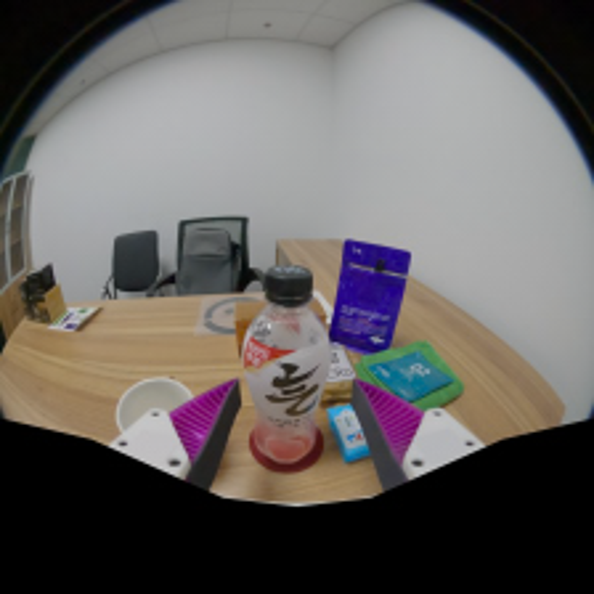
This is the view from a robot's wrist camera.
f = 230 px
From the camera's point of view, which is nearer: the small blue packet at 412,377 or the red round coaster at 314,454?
The red round coaster
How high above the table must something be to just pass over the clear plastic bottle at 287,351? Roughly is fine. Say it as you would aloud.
Eight inches
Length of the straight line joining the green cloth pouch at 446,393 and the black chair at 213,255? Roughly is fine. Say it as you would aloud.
Forty-four inches
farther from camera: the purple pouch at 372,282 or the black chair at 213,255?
The black chair
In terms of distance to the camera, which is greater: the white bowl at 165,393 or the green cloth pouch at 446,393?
The green cloth pouch
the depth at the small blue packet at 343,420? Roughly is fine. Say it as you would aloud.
Ten inches
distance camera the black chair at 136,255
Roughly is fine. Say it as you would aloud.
Forty-eight inches
